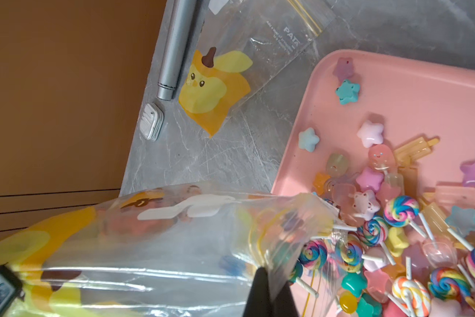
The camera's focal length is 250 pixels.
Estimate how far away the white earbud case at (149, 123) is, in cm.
46.4
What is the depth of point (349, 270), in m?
0.220
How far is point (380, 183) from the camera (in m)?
0.227
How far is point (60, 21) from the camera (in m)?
0.434
